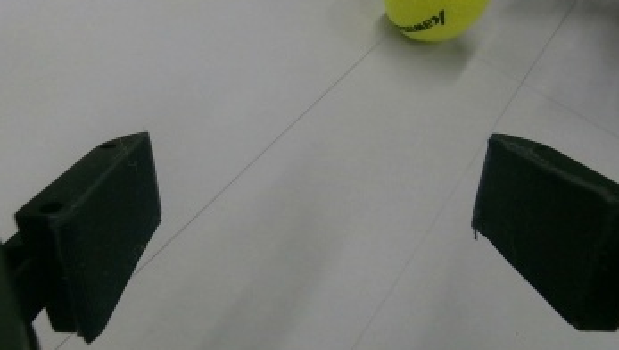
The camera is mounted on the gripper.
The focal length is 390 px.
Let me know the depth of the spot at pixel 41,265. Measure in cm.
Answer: 6.4 centimetres
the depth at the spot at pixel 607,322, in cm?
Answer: 7.3 centimetres
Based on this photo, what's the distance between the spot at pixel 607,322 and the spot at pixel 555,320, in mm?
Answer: 130 millimetres
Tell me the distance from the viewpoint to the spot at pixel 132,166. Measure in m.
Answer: 0.085 metres
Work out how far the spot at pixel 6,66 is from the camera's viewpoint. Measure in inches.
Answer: 8.2 inches
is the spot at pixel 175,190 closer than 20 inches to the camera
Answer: yes
